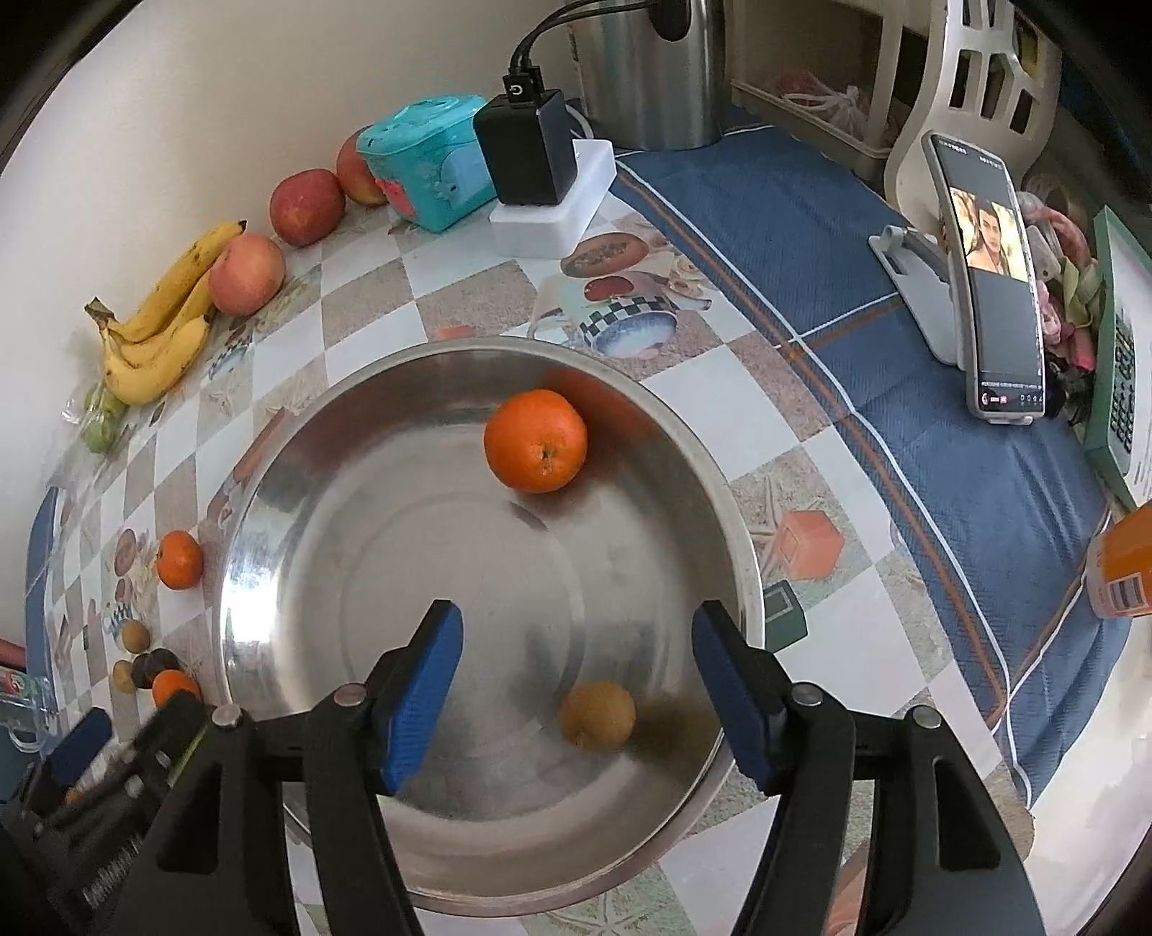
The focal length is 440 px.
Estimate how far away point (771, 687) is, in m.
0.075
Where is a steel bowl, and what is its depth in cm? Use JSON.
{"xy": [304, 460], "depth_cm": 18.5}
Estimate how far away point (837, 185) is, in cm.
24.1
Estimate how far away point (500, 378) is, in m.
0.184
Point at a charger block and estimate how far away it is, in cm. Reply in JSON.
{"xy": [533, 154], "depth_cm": 17.9}
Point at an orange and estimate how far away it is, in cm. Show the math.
Location: (536, 441)
Endpoints: (493, 473), (578, 412)
Size in pixels = √((578 − 493)² + (473 − 412)²) = 105 px
Actual size ≈ 4.0 cm
Distance = focal length × actual size / size in pixels = 440 × 4.0 / 105 = 16.8 cm
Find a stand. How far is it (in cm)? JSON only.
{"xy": [930, 305], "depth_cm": 18.8}
